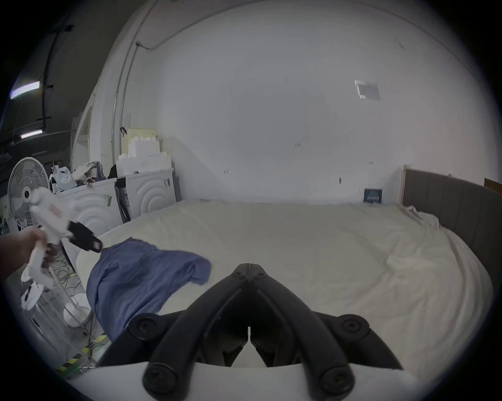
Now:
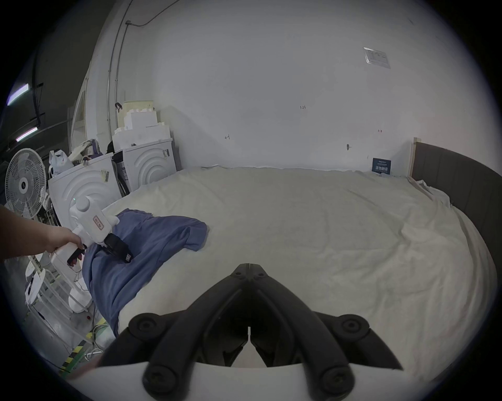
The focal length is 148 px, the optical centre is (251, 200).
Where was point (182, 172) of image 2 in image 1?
[181, 204]
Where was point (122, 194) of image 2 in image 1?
[123, 220]
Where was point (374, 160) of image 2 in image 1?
[366, 190]
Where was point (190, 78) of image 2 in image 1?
[193, 111]
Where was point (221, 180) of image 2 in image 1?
[221, 215]
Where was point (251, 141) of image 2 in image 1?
[248, 176]
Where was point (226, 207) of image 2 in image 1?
[226, 245]
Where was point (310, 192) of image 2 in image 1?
[303, 229]
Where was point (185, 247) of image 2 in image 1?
[190, 281]
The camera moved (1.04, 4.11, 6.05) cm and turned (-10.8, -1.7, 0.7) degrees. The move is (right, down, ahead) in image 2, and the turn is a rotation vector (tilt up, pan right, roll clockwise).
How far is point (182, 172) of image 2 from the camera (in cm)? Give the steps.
Same point in image 1: (181, 204)
Lens distortion: too large to triangulate
Depth by eye ≈ 114.0 cm
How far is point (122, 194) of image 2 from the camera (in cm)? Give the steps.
Same point in image 1: (123, 220)
Lens distortion: too large to triangulate
Depth by eye ≈ 87.1 cm
